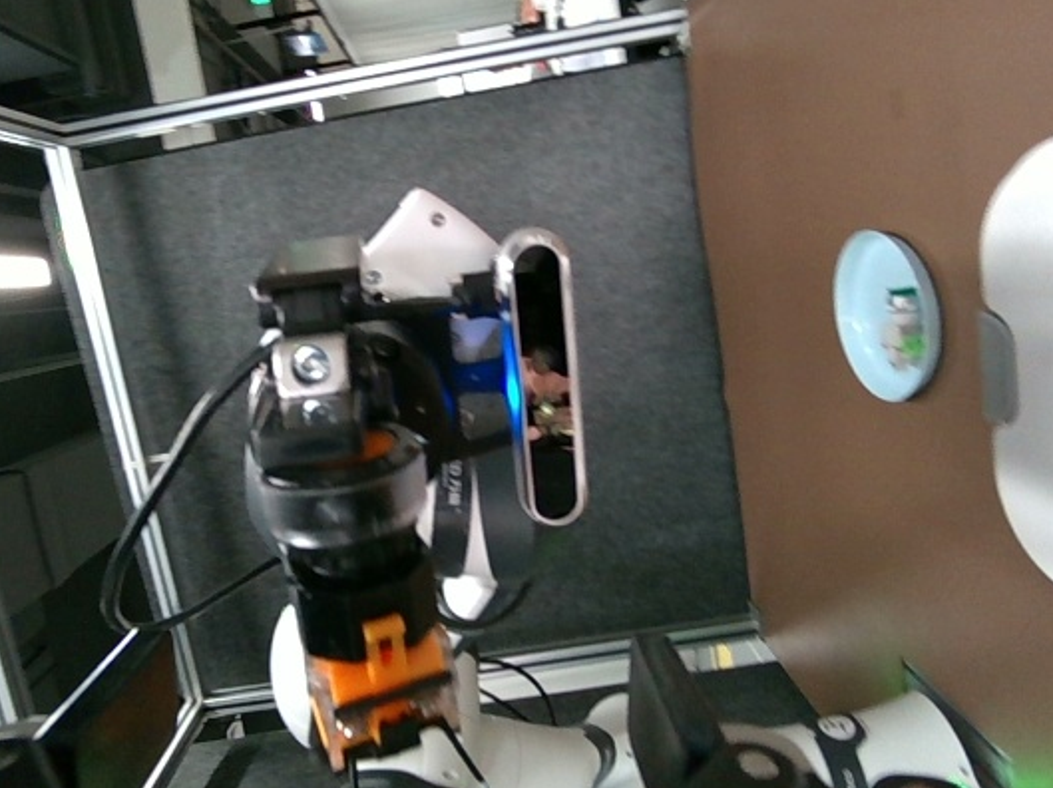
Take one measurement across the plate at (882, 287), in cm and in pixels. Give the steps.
Real span: about 18.3 cm
Opposite edges: (887, 233), (887, 400)
Span in the image = 400 - 233 = 167 px
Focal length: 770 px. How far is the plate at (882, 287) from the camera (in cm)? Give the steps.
Depth = focal length * real span / span in the image = 770 * 18.3 / 167 = 84.4 cm
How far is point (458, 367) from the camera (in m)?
0.351
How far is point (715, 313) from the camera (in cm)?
149.2
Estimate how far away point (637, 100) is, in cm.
146.1
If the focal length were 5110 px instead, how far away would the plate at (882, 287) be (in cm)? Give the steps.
Depth = focal length * real span / span in the image = 5110 * 18.3 / 167 = 560.0 cm
